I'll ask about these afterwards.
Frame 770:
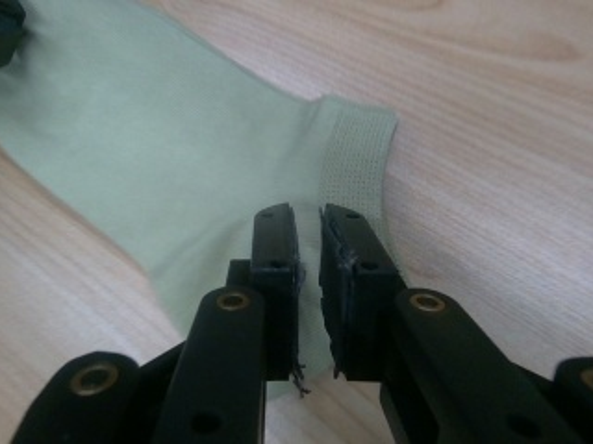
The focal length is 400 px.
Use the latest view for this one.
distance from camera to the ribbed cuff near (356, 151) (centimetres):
13.6
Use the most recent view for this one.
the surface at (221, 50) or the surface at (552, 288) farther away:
surface at (221, 50)
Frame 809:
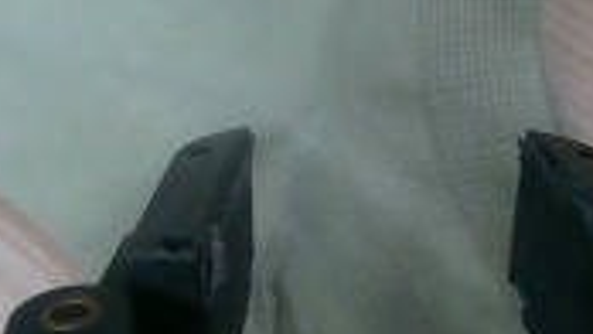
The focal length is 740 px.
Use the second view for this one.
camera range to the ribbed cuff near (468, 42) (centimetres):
11.5
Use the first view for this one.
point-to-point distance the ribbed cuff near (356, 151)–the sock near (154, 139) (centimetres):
7.2
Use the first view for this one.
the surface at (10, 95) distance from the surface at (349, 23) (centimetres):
14.2
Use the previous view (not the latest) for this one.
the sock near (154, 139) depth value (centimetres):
14.2
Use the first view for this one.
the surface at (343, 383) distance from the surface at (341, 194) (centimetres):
5.9
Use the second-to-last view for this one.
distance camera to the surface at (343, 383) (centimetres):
12.7
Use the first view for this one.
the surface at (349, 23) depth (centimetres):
15.8
